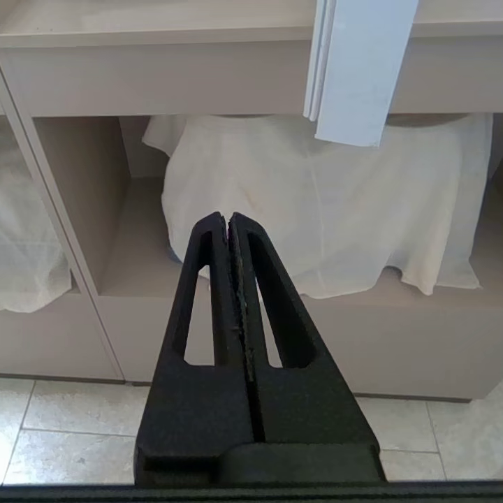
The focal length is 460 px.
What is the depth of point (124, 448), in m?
1.067
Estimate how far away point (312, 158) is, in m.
0.693
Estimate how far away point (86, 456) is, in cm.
106.5
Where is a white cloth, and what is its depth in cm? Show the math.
Pixel: (363, 208)
Edges: (162, 207), (480, 205)
Size in pixels = sqrt((480 - 162)^2 + (207 - 205)^2) = 318 px
True size: about 52.6 cm
Depth = focal length * true size / size in pixels = 460 * 52.6 / 318 = 76.1 cm
